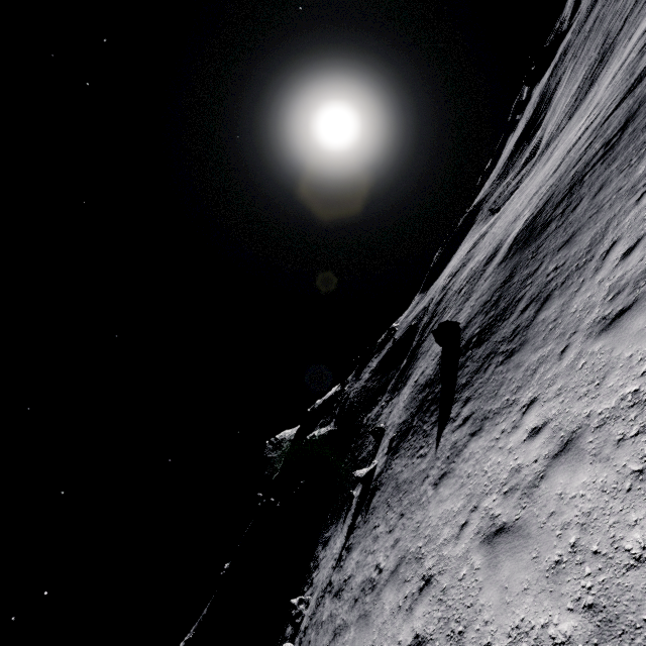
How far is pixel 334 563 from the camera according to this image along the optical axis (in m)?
16.7

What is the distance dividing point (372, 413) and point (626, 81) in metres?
29.4

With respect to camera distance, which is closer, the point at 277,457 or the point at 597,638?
the point at 597,638

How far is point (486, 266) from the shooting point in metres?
19.7

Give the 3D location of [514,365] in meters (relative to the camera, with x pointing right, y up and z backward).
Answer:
(5.24, -1.17, -8.84)

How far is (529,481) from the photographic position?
511 cm

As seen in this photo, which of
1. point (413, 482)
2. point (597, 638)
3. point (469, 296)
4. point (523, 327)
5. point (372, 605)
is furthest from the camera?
point (469, 296)

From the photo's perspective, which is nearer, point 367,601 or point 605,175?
point 367,601

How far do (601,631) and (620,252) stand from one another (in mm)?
6913

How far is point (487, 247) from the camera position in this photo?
2297cm

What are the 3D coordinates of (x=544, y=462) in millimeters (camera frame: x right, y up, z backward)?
(3456, -2181, -5039)

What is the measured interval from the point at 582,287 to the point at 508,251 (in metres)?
9.88

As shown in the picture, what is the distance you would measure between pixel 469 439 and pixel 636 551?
6.11 meters

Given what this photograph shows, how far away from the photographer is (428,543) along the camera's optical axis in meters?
7.29

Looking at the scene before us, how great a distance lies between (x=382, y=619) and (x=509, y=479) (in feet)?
15.2

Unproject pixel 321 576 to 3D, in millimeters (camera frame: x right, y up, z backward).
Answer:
(-93, -15584, -19828)

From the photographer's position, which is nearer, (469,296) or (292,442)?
(469,296)

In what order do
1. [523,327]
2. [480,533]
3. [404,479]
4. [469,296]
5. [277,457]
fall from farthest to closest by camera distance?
[277,457] → [469,296] → [404,479] → [523,327] → [480,533]

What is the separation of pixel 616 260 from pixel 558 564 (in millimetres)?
6170

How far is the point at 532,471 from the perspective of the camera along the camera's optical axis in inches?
205

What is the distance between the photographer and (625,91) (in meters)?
13.8

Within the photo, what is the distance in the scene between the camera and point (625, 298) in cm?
565

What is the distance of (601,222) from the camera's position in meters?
8.64
